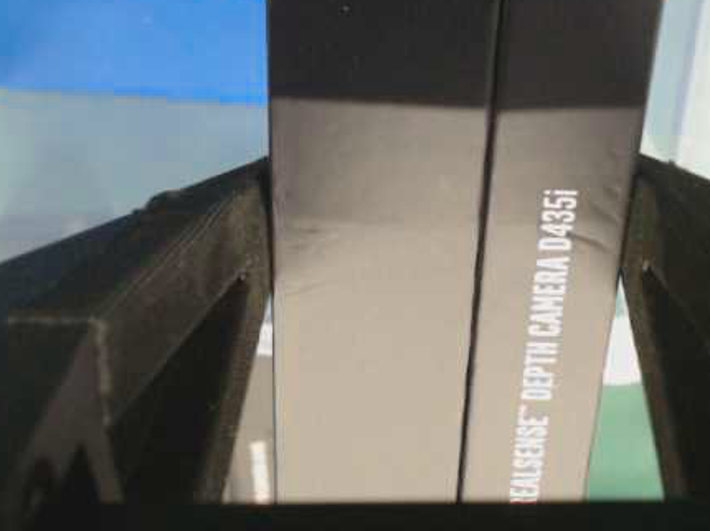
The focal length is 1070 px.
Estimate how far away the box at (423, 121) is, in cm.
14.4
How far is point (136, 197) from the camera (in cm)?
46.9
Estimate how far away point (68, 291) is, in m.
0.101
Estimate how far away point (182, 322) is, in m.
0.120
